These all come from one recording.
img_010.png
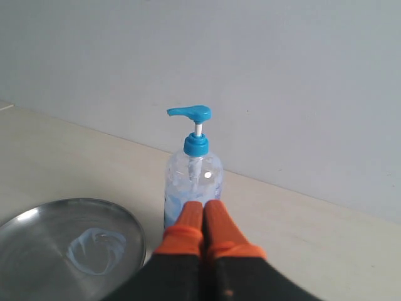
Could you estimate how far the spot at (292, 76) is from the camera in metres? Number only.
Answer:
0.599
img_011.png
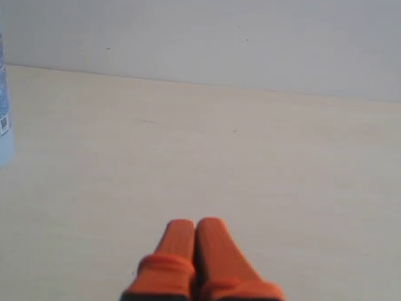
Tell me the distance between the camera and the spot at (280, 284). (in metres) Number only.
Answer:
0.373
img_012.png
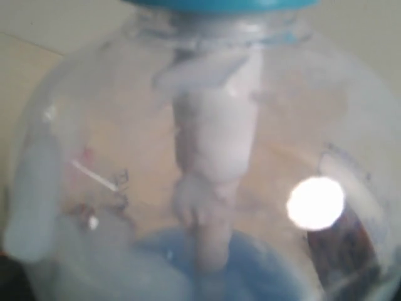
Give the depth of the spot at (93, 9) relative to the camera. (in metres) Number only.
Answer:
0.408
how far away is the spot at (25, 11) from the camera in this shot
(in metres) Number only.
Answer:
0.485
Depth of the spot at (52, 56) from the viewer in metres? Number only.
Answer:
0.499
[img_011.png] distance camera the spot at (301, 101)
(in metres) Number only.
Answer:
0.691
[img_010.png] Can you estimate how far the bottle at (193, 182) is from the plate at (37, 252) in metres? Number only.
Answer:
0.302
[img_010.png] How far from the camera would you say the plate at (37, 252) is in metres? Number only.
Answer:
0.519
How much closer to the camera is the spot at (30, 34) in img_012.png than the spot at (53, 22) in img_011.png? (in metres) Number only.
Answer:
0.145
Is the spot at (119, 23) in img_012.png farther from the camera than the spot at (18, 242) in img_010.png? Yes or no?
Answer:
No
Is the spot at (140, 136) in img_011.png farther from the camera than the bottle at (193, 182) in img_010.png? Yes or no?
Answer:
Yes
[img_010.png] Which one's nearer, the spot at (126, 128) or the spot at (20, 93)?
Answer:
spot at (126, 128)
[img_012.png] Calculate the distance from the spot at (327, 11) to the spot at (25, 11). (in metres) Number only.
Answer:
0.449
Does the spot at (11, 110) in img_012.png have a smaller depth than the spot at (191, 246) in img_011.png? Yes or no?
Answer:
No
